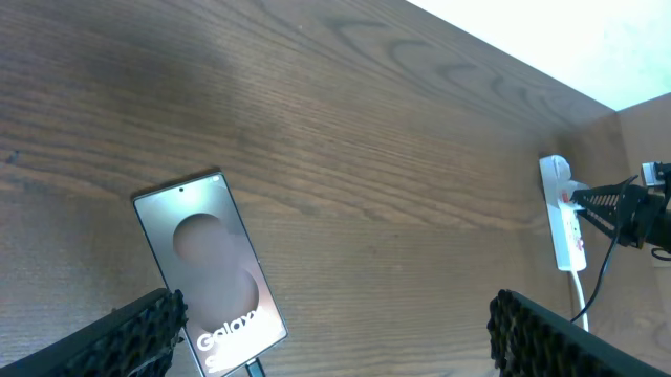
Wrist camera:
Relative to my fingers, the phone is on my left.
